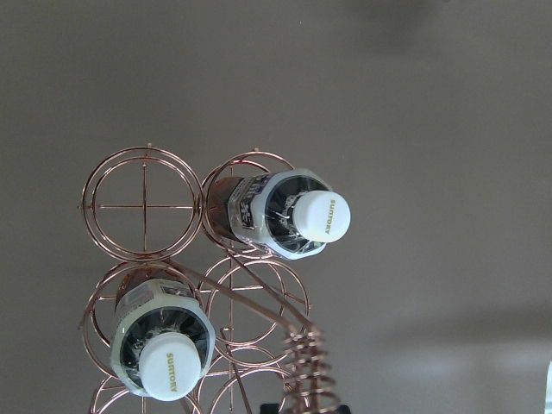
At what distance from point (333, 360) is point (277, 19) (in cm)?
48.6

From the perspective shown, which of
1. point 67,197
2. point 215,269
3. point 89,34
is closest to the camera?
point 89,34

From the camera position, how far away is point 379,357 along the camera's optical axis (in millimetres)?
620

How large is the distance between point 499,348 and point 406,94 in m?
0.445

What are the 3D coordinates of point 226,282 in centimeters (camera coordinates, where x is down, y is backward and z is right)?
(10.2, -55.7, -6.9)

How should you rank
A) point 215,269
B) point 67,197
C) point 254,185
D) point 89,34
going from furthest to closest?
point 215,269
point 67,197
point 89,34
point 254,185

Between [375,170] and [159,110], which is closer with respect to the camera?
[159,110]

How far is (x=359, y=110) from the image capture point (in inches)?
21.28

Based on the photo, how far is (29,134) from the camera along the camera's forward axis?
0.477 m

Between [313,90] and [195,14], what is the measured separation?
172mm

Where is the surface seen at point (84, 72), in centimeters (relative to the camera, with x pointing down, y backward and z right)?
(-16.2, -47.5, -22.8)

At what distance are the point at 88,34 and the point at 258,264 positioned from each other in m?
0.354

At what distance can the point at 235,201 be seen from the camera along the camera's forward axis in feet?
1.102

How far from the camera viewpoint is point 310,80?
20.54 inches

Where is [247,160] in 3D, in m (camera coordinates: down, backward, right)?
(-0.063, -0.523, -0.038)

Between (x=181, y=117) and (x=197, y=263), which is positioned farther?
(x=197, y=263)

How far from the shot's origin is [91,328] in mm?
535

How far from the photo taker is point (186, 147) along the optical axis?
1.680 feet

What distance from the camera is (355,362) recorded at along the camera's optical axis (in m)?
0.615

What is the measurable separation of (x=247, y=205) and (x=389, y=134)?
32.4cm

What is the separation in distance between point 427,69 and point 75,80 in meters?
0.451

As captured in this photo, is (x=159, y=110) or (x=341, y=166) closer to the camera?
(x=159, y=110)

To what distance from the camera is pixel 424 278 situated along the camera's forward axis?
60.8 cm
